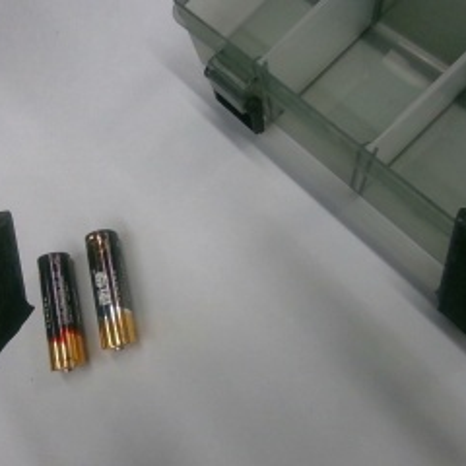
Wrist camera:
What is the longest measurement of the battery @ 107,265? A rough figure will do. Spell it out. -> two inches
